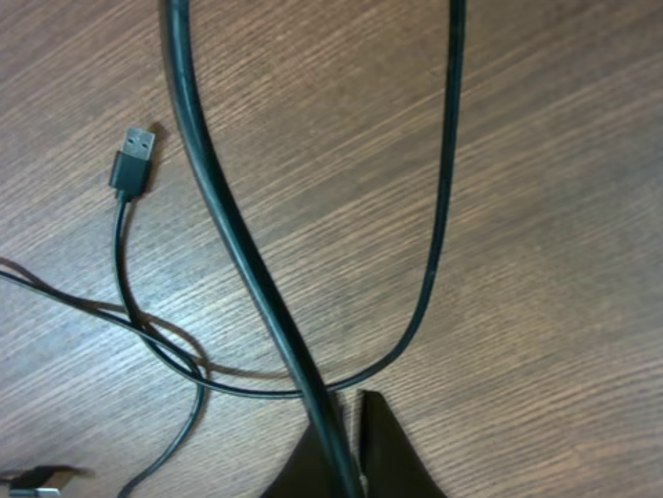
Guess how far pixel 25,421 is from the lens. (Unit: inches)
approximately 9.5 inches
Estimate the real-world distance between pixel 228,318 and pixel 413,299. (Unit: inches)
approximately 3.4 inches
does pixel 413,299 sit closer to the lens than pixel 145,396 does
yes
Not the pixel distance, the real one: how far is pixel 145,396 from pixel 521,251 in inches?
approximately 7.5 inches
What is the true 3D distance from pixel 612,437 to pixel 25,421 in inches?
approximately 11.2 inches
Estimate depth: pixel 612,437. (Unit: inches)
approximately 7.1 inches
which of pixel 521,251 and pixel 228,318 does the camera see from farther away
pixel 228,318
